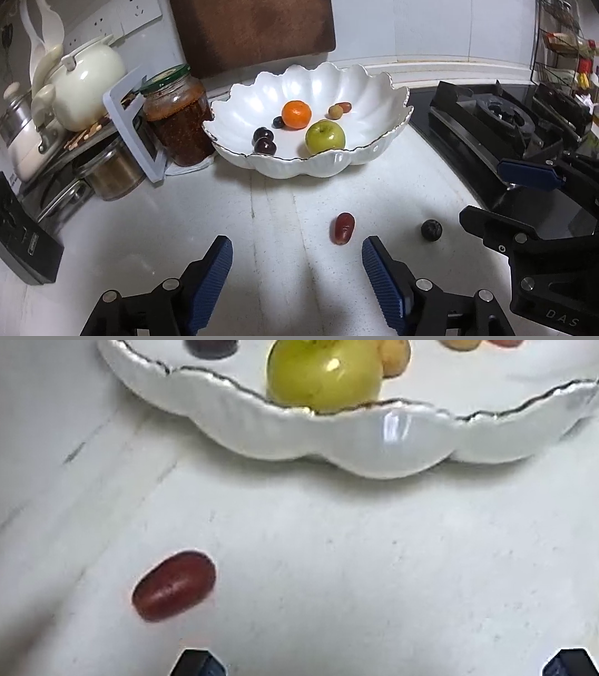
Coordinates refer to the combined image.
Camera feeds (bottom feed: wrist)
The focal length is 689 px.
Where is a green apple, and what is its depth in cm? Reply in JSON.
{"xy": [322, 367], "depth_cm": 27.1}
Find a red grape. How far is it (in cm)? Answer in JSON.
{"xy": [174, 586], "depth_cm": 22.7}
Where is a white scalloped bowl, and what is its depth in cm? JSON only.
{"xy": [465, 437], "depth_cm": 23.5}
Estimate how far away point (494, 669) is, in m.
0.224
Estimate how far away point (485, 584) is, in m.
0.252
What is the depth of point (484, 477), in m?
0.296
